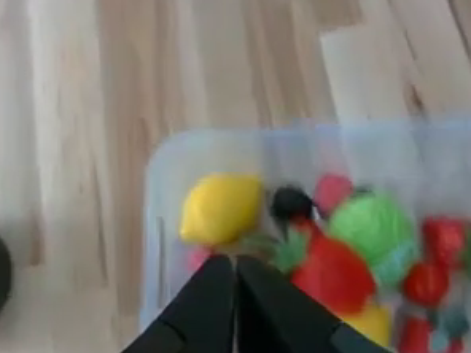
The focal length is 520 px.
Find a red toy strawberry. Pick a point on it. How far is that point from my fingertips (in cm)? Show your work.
Where the fingertips would meet: pixel (243, 282), depth ≈ 11.0 cm
Red toy strawberry: pixel (454, 234), depth ≈ 28.6 cm
Ahead = object depth − fingertip depth = 28.6 − 11.0 = 17.6 cm
Right of the fingertips ≈ 13.4 cm
Down from the fingertips ≈ 0.4 cm
Straight-line distance = √(ahead² + right² + down²) = √(17.6² + 13.4² + 0.4²) = 22.1 cm
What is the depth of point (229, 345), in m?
0.068
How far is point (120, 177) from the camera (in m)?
0.370
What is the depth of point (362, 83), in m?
0.345
